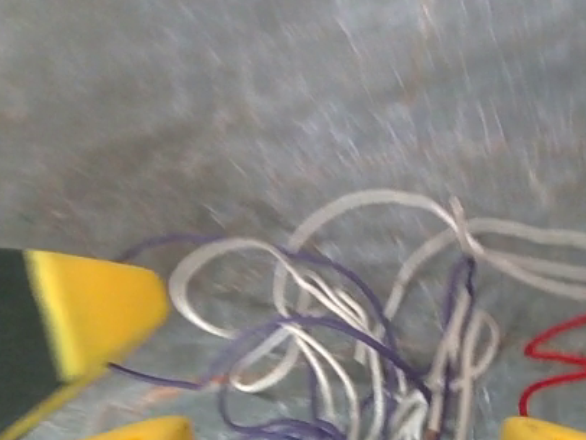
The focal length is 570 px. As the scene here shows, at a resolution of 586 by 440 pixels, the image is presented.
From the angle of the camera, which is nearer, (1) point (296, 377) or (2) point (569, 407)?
(2) point (569, 407)

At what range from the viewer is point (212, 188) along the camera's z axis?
0.218 meters

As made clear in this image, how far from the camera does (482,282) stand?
0.505 ft

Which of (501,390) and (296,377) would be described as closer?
(501,390)

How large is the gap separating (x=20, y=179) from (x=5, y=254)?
159 mm

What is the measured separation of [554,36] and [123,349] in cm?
14.8

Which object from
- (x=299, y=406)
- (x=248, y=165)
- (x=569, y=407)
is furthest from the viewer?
(x=248, y=165)

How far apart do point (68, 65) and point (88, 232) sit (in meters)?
0.087

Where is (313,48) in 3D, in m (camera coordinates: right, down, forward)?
(0.008, -0.061, 0.201)

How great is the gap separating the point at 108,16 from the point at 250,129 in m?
0.111

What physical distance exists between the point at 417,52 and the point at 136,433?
0.140 m

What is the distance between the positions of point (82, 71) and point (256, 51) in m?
0.105

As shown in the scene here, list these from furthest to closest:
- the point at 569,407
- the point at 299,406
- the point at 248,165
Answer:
1. the point at 248,165
2. the point at 299,406
3. the point at 569,407

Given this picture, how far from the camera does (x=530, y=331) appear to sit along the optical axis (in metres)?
0.145

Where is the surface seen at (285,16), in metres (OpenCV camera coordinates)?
(-0.003, -0.075, 0.210)

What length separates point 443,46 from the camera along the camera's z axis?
0.172m

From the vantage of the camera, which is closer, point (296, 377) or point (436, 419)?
point (436, 419)

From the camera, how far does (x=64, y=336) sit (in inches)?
5.79

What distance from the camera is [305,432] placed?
0.587ft

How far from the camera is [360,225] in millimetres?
179

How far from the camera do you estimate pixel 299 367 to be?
0.184m

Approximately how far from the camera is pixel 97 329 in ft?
0.505

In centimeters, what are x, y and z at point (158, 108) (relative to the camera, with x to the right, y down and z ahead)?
(-5.6, -4.6, 24.3)
